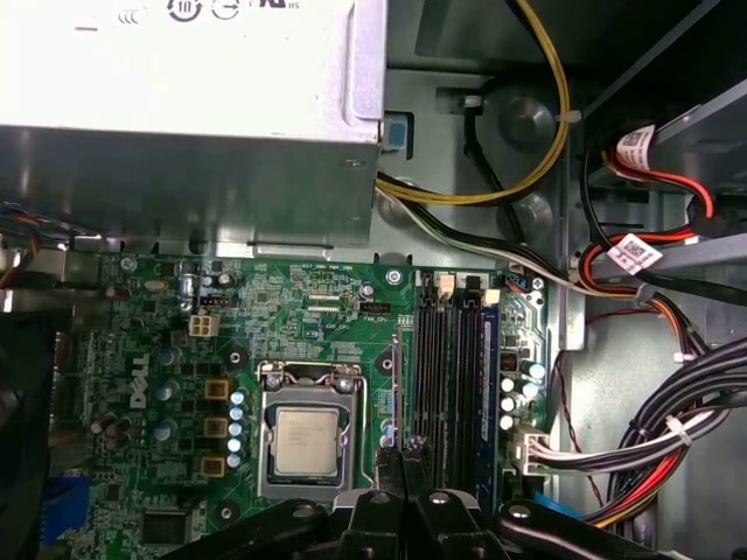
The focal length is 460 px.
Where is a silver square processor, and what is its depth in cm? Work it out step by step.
Position in the image: (305, 431)
Opposite edges: (306, 410), (306, 475)
Span in pixels = 475 - 410 = 65 px
Actual span ≈ 3.1 cm
Depth = focal length × actual span / span in pixels = 460 × 3.1 / 65 = 21.9 cm
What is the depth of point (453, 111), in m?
0.25
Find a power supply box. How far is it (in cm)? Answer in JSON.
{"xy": [165, 119], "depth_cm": 9.1}
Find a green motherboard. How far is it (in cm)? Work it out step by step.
Position in the image: (248, 384)
Opposite edges: (80, 405), (512, 423)
Span in pixels = √((512 - 80)² + (423 - 405)²) = 432 px
Actual span ≈ 20.9 cm
Depth = focal length × actual span / span in pixels = 460 × 20.9 / 432 = 22.3 cm
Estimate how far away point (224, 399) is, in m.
0.22
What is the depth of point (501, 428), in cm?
22.0
